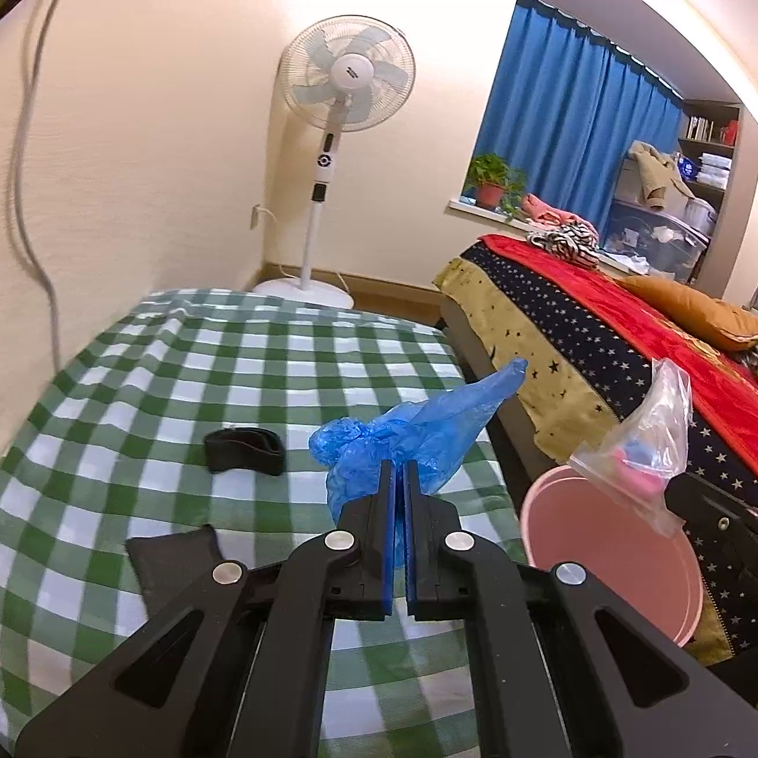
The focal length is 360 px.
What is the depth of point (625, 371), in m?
0.446
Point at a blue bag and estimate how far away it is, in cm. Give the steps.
Position in the image: (434, 432)
Edges: (417, 403), (444, 483)
Apparent size = √((444 - 417)² + (483 - 403)²) = 84 px
Real size ≈ 3.2 cm
Distance = focal length × real size / apparent size = 360 × 3.2 / 84 = 13.7 cm
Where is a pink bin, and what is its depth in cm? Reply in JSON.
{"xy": [569, 519], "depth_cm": 38.9}
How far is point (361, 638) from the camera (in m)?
0.174
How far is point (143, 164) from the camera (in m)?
0.329
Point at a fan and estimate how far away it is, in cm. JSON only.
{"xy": [353, 93], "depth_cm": 86.5}
